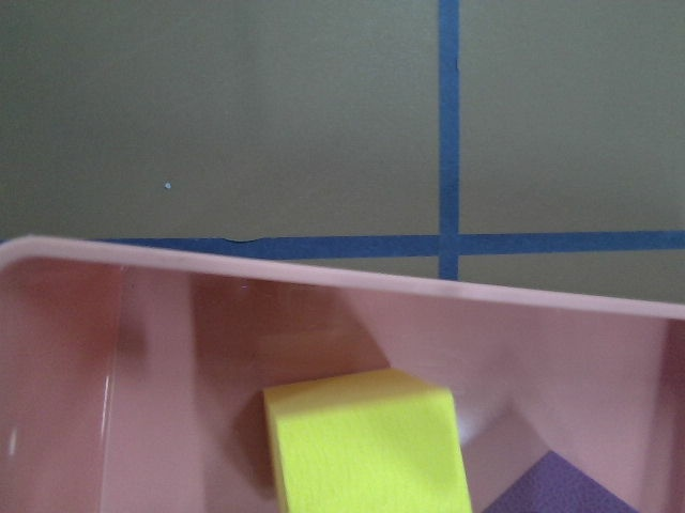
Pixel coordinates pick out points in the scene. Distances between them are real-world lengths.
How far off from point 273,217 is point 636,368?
199 millimetres

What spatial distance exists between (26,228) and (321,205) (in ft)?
0.387

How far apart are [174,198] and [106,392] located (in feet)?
0.277

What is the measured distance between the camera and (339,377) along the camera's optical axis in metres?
0.219

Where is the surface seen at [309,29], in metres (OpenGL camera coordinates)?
(-0.014, 0.096, -0.208)

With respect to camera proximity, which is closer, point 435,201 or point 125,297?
point 125,297

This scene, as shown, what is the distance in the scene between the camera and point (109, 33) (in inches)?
7.62

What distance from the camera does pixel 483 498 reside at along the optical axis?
0.795 ft

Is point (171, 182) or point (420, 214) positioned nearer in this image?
point (171, 182)

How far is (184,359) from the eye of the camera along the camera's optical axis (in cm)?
20.8

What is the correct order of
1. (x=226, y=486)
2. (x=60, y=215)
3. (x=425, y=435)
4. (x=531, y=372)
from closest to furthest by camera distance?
(x=425, y=435) < (x=60, y=215) < (x=226, y=486) < (x=531, y=372)

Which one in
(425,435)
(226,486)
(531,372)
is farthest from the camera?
(531,372)

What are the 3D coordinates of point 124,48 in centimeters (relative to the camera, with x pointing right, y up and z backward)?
(-8.6, 8.3, -19.5)

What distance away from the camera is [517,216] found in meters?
0.235

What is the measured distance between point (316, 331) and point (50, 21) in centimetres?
16.2

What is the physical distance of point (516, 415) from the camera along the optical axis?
242 mm

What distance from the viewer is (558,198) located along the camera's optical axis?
9.36 inches

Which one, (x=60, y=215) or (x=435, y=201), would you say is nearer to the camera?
(x=60, y=215)

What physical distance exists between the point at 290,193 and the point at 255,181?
1.6cm

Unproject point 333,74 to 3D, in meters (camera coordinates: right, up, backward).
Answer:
(-0.004, 0.079, -0.212)

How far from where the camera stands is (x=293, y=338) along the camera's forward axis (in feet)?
0.713

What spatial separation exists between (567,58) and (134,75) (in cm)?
19.2

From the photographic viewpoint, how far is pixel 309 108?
8.33 inches
